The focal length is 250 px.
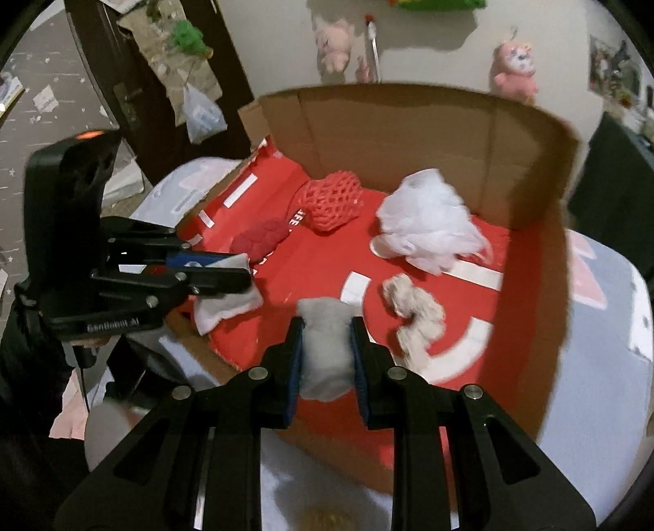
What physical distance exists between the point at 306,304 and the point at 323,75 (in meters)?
1.29

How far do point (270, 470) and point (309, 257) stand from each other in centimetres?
20.8

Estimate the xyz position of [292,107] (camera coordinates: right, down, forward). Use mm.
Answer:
(-40, -187, 266)

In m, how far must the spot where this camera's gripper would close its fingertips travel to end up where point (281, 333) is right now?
0.10

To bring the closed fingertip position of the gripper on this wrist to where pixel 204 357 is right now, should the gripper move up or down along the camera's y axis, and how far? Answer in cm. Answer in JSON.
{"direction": "down", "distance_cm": 4.4}

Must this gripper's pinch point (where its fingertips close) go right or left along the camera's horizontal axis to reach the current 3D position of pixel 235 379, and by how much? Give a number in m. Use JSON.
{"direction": "left", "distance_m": 0.030}

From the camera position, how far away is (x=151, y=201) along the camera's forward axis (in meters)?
0.48

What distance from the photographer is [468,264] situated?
0.21m

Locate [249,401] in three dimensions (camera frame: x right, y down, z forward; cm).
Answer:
(-2.2, 4.1, 6.3)

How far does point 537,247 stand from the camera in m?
0.17

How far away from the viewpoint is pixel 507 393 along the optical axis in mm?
119

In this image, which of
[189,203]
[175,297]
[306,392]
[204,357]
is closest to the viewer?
[306,392]

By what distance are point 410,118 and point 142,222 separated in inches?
10.14

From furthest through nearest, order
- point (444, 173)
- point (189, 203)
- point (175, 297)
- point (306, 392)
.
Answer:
point (189, 203) → point (444, 173) → point (175, 297) → point (306, 392)

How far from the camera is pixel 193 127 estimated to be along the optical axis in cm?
99.0

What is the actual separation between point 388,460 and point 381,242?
0.18 m

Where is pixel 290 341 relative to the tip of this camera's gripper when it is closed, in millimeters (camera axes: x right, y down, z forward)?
(-15, -4, -32)

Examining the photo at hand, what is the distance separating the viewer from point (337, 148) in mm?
284

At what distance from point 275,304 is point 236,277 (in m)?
0.09

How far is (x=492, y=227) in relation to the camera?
0.23 m

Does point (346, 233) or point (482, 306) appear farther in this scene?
point (346, 233)

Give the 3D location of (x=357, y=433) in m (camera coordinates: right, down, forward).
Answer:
(0.023, 0.124, 0.149)

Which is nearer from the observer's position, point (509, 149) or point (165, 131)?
point (509, 149)

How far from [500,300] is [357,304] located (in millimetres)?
132

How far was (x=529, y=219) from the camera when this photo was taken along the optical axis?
19.5cm

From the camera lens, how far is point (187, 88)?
860 millimetres

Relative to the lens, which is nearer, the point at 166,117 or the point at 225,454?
the point at 225,454
